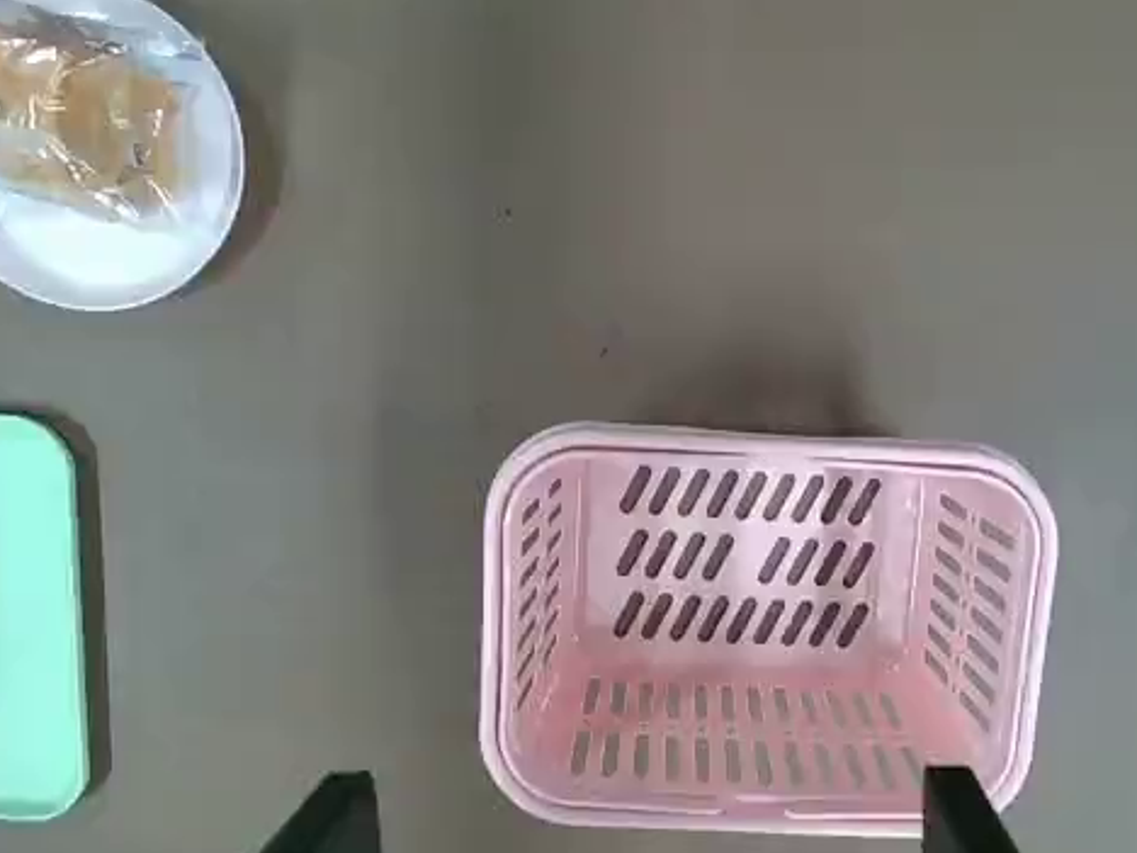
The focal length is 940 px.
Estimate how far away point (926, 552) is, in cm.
60.0
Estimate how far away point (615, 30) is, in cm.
55.5
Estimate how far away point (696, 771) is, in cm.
50.5
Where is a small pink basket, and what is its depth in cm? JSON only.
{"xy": [742, 633], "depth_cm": 61.6}
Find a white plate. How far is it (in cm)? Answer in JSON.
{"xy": [66, 258], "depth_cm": 56.5}
